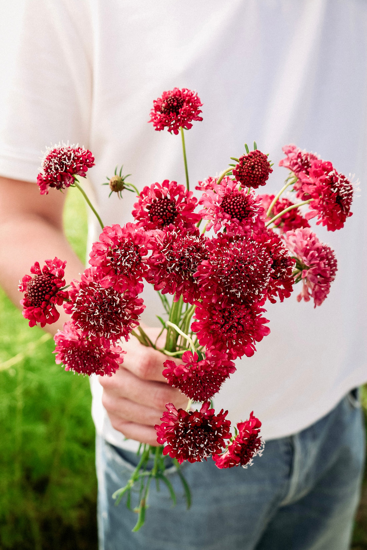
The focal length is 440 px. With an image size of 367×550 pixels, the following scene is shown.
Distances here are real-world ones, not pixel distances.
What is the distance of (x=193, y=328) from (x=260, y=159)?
6.2 inches

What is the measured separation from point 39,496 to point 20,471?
20 centimetres

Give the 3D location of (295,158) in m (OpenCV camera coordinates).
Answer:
(0.11, -0.12, 0.44)

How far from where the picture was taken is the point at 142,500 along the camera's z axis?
2.35 ft

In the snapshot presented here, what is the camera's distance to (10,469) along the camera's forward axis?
1.59 m

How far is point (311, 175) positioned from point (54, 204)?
0.50 metres

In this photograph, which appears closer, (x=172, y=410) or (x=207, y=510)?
(x=172, y=410)

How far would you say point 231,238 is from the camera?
1.18 feet

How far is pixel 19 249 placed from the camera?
26.1 inches

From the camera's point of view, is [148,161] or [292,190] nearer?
[292,190]

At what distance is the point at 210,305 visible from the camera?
0.36m

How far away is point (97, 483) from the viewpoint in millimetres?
1775

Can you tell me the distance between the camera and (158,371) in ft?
1.75

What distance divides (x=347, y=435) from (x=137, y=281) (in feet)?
2.94

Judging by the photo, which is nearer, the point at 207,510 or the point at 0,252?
the point at 0,252

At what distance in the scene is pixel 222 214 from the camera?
1.20 ft

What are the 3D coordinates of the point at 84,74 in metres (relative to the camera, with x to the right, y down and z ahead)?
(-0.16, -0.32, 0.69)

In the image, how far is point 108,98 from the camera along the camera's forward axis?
70cm

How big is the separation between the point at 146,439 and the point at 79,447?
3.79 feet

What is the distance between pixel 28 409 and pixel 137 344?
4.24ft

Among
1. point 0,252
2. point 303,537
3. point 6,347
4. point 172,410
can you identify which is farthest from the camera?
point 6,347

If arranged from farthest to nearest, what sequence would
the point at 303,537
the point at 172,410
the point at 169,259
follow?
1. the point at 303,537
2. the point at 172,410
3. the point at 169,259

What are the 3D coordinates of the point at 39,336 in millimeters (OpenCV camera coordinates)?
(-510, 219, 1559)
